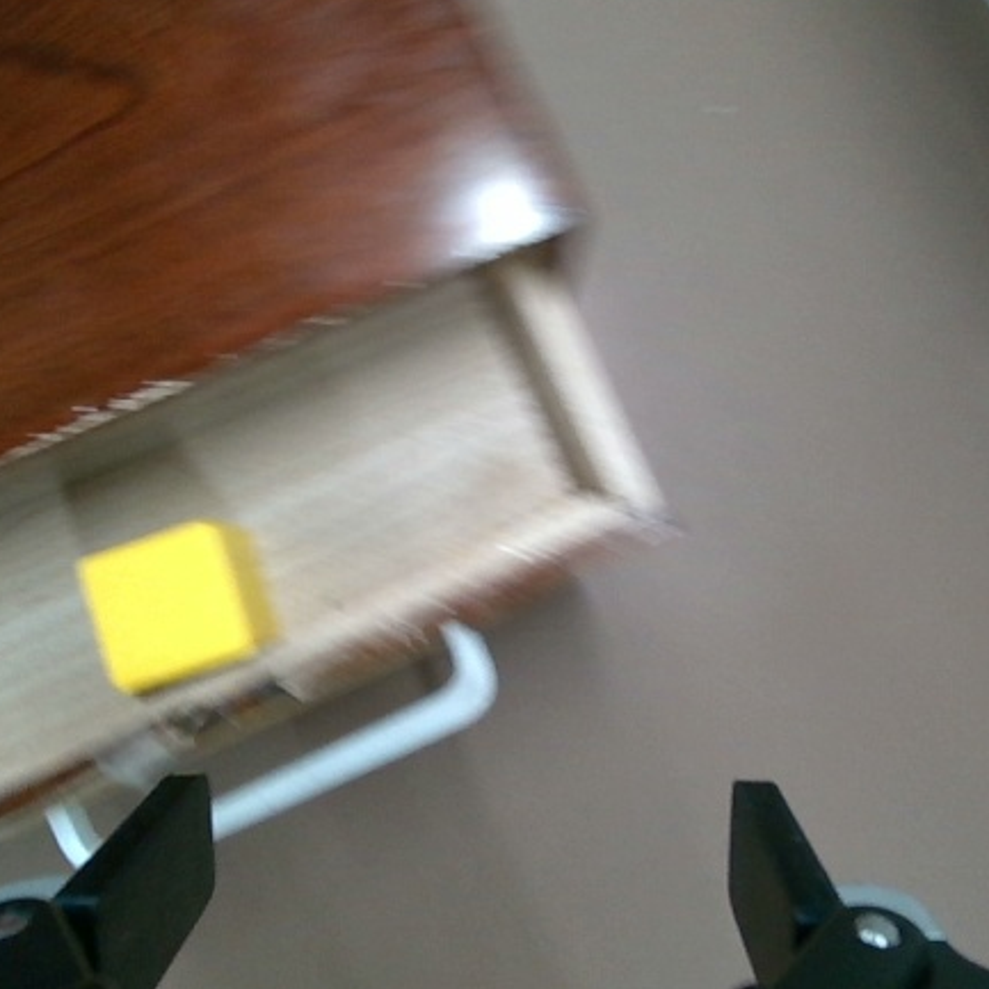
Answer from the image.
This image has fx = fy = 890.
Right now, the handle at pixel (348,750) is 18 centimeters from the gripper tips.
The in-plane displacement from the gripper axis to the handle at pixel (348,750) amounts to 6 centimeters left and 6 centimeters down.
